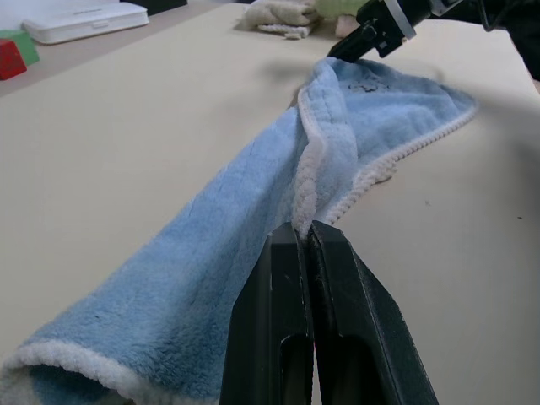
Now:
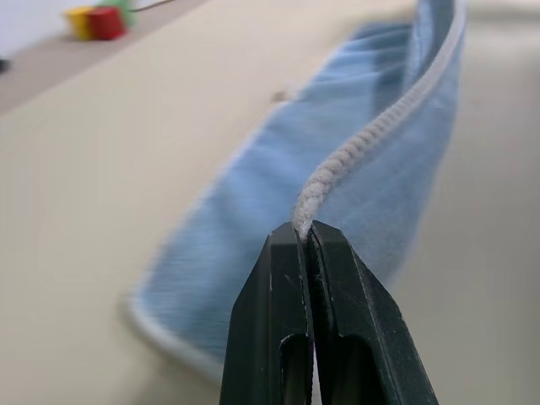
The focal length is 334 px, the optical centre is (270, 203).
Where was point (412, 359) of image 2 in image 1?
on the gripper
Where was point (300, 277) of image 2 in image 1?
on the gripper
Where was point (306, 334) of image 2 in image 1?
on the gripper
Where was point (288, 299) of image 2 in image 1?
on the gripper
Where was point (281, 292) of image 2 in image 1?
on the gripper
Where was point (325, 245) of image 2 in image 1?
on the gripper
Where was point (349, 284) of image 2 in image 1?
on the gripper
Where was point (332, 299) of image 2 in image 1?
on the gripper
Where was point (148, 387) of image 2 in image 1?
out of view
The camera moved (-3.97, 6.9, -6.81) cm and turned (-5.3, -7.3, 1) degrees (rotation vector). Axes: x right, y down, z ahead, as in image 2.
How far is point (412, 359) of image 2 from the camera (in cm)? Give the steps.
Same point in image 1: it moves with the camera, so can't triangulate
Estimated depth: about 5.7 cm
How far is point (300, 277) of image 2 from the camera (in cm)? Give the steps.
Same point in image 1: it moves with the camera, so can't triangulate
Estimated depth: about 6.8 cm
